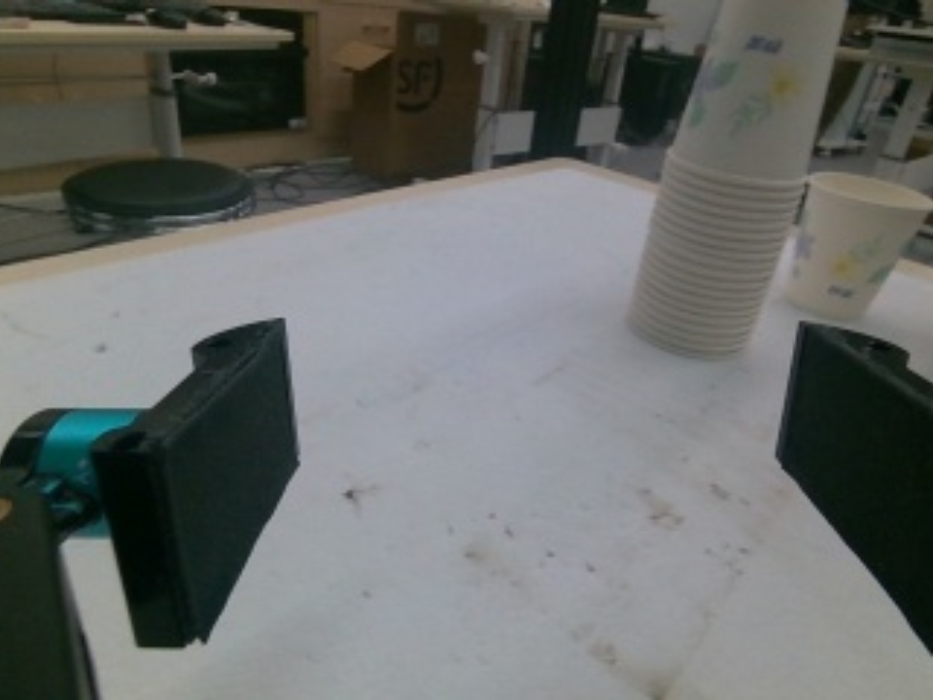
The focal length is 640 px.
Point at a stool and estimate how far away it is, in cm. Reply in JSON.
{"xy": [153, 196], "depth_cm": 107.0}
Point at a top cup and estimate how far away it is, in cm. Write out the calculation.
Position in the image: (765, 68)
Endpoints: (703, 66), (822, 95)
Size in pixels = √((822 − 703)² + (95 − 66)²) = 122 px
Actual size ≈ 5.6 cm
Depth = focal length × actual size ÷ size in pixels = 640 × 5.6 ÷ 122 = 29.4 cm
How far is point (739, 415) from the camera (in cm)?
30.8
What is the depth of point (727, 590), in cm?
21.4
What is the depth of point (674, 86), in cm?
330.6
